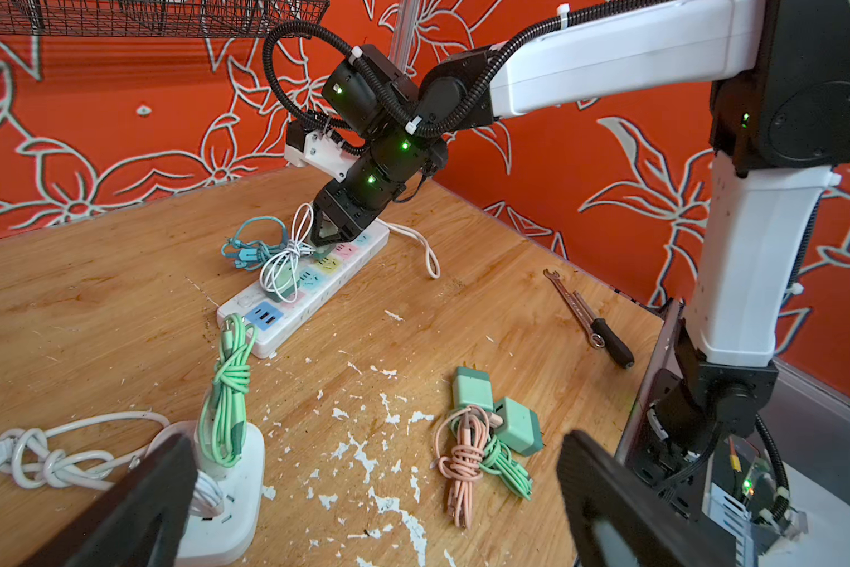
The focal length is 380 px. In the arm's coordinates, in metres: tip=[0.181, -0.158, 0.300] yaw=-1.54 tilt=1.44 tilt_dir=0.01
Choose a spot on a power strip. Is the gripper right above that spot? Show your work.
Power strip: pixel (276, 317)
Going straight down, the gripper lands: below the image
Offset right in the image ≈ -0.075 m
Offset up in the image ≈ 0.278 m
Image right, in the arm's axes = (cos(yaw), sin(yaw)) = (cos(-1.54), sin(-1.54)) = (0.031, -1.000)
Image up, in the arm's axes = (-sin(yaw), cos(yaw)) = (1.000, 0.031)
Move = offset right × image right + offset up × image up = -0.075 × (0.031, -1.000) + 0.278 × (1.000, 0.031) = (0.276, 0.084) m
New position = tip + move = (0.181, -0.158) + (0.276, 0.084) = (0.457, -0.074) m
Length of the move = √(0.276² + 0.084²) = 0.288 m
Lined up (within 0.02 m)? 0.288 ≥ 0.02, so no
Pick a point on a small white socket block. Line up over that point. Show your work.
Small white socket block: pixel (217, 540)
Going straight down, the gripper lands: below the image
Offset right in the image ≈ -0.077 m
Offset up in the image ≈ 0.066 m
Image right, in the arm's axes = (cos(yaw), sin(yaw)) = (cos(-1.54), sin(-1.54)) = (0.031, -1.000)
Image up, in the arm's axes = (-sin(yaw), cos(yaw)) = (1.000, 0.031)
Move = offset right × image right + offset up × image up = -0.077 × (0.031, -1.000) + 0.066 × (1.000, 0.031) = (0.064, 0.079) m
New position = tip + move = (0.181, -0.158) + (0.064, 0.079) = (0.245, -0.079) m
Length of the move = √(0.064² + 0.079²) = 0.102 m
Lined up before moving (within 0.02 m)? 0.102 ≥ 0.02, so no
